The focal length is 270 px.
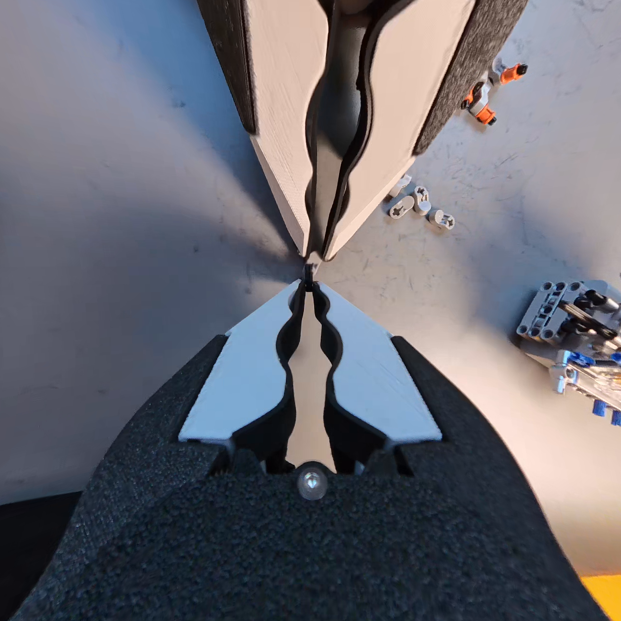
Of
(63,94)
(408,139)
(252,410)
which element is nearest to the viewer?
(252,410)

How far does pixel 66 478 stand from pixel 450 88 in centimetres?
25.1

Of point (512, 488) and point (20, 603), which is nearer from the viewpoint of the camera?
point (512, 488)

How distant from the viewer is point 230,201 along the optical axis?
5.75 inches

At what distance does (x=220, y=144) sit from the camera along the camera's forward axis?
0.466 feet

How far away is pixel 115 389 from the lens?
14.6 cm

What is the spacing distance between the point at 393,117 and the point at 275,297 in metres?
0.081

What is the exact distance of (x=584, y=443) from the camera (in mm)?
203

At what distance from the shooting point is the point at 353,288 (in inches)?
6.38

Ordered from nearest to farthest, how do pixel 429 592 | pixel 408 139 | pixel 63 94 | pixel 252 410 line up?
pixel 429 592
pixel 252 410
pixel 408 139
pixel 63 94

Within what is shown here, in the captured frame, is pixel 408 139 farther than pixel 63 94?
No

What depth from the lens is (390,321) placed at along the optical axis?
16.8 cm

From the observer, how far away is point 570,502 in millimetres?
207

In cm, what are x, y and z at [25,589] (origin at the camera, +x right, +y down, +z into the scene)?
(-13.8, 13.5, 12.9)

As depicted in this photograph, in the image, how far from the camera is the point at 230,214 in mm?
147

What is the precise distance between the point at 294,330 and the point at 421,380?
0.163ft

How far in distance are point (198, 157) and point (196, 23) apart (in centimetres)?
6.3

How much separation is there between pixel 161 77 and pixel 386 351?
0.170 meters

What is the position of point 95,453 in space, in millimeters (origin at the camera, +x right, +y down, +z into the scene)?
(-119, 79, 148)

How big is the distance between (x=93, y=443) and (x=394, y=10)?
0.225 meters

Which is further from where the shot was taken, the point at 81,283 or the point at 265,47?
the point at 81,283

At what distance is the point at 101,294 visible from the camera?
14.1 centimetres

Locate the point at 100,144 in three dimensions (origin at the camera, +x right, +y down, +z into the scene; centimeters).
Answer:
(-10.4, -8.2, 13.3)
